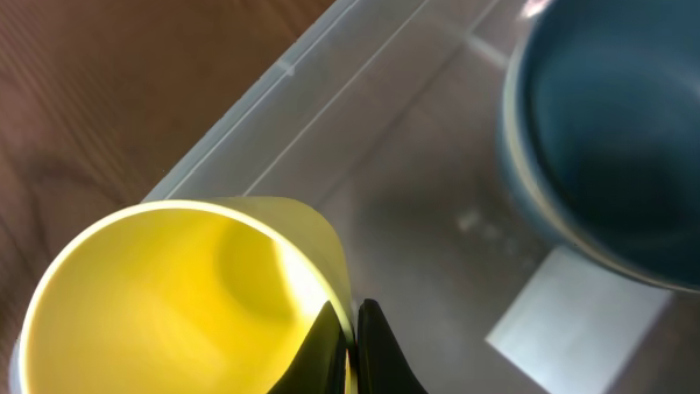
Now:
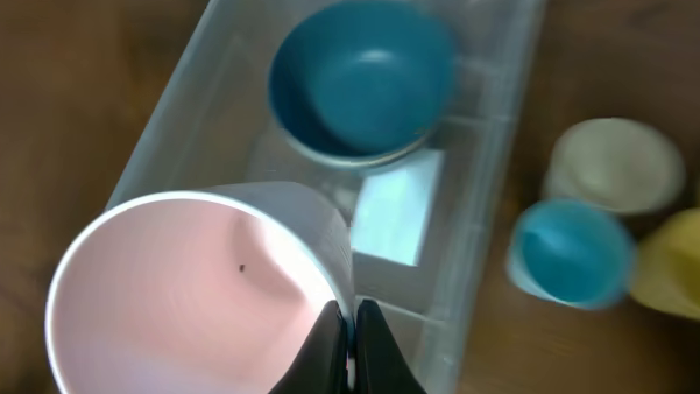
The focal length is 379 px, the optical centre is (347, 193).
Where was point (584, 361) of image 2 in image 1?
out of view
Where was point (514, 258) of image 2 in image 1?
out of view
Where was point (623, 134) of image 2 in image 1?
out of view
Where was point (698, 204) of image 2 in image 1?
out of view
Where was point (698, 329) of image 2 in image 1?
out of view
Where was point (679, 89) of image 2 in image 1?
out of view
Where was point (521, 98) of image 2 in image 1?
out of view
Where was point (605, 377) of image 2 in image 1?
out of view
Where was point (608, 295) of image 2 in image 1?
out of view
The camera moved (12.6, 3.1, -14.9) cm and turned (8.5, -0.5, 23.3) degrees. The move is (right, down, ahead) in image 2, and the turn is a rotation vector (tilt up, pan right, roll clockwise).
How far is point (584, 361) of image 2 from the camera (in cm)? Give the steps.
Match in image 1: out of view, so can't triangulate
Depth ≈ 31.3 cm
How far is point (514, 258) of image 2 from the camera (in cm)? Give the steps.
Match in image 1: out of view, so can't triangulate
Depth ≈ 28.5 cm
